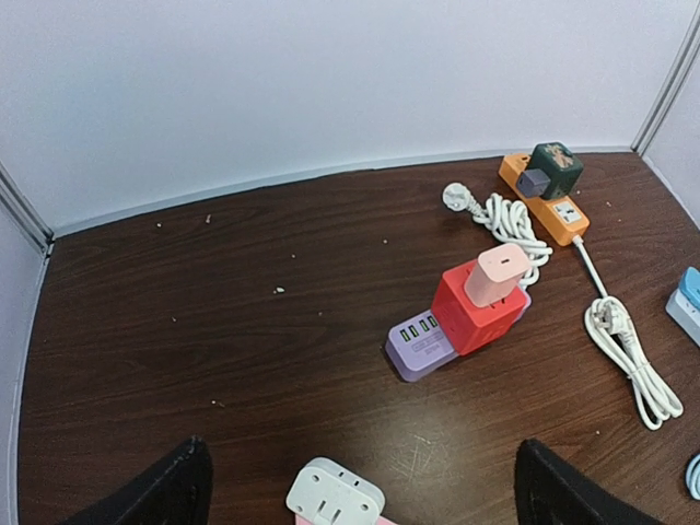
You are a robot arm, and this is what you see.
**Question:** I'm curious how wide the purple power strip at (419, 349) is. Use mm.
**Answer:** I'd estimate 57 millimeters.

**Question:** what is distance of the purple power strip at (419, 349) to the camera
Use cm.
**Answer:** Around 33.4 centimeters.

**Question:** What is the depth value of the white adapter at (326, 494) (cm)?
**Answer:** Somewhere near 22.8 centimeters.

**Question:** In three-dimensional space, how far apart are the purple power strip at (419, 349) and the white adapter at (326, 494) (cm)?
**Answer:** roughly 15.8 centimeters

